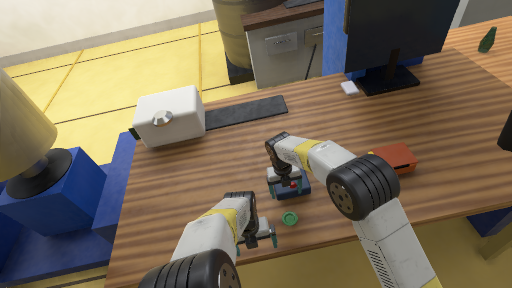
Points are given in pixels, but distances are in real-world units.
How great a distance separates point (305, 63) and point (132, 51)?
2.98 m

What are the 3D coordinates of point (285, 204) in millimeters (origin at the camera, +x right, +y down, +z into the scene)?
(117, 239, 1054)

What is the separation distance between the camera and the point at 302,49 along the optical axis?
2.81 m

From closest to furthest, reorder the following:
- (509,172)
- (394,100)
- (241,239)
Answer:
(241,239), (509,172), (394,100)

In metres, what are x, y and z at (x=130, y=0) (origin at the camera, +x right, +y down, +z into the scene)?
(-2.015, -2.304, 4.285)

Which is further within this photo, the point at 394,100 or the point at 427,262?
the point at 394,100

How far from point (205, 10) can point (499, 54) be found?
410.6cm

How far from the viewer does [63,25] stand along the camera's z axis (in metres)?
4.39

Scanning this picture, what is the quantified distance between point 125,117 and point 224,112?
2133 mm

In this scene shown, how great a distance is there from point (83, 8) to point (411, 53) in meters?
4.90

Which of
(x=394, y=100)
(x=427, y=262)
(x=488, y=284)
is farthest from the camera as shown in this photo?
(x=488, y=284)

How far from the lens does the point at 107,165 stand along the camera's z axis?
2.49 meters

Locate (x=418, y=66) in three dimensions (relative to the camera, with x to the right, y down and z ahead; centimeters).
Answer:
(92.1, -43.9, 151.2)

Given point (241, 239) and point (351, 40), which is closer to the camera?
point (241, 239)

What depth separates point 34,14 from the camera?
166.16 inches

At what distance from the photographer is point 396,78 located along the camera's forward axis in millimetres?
1432

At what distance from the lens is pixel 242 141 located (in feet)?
4.36

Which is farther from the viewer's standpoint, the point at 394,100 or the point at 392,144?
the point at 394,100

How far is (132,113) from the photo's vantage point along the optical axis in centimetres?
315.7

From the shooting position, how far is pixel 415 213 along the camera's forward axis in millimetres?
949

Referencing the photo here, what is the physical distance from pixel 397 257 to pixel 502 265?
1678mm

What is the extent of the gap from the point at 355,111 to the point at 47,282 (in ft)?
7.77

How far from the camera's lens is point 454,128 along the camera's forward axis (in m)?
1.18
